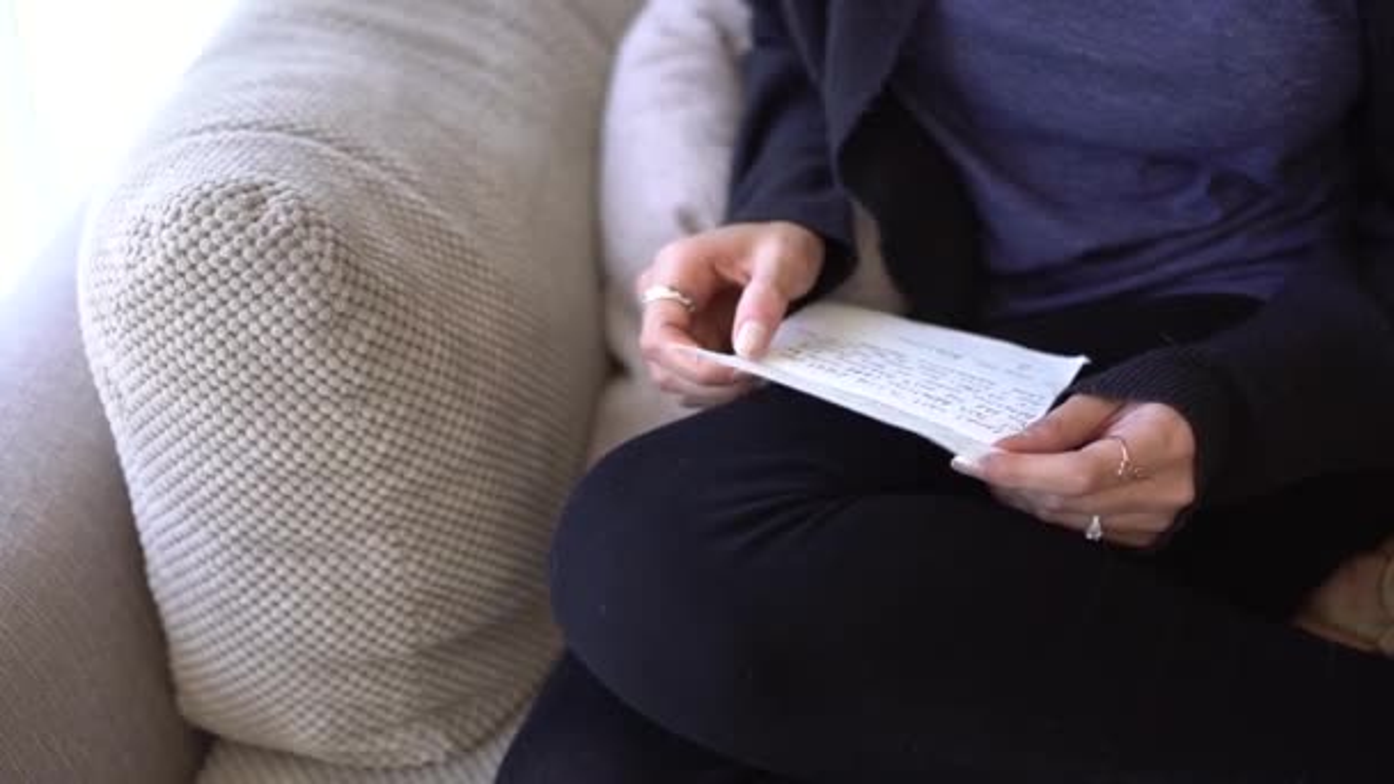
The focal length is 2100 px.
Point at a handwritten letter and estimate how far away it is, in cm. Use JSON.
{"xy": [911, 372], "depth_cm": 106.8}
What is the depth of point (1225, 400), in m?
1.026
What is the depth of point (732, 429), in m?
1.096
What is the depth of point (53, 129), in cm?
125.2
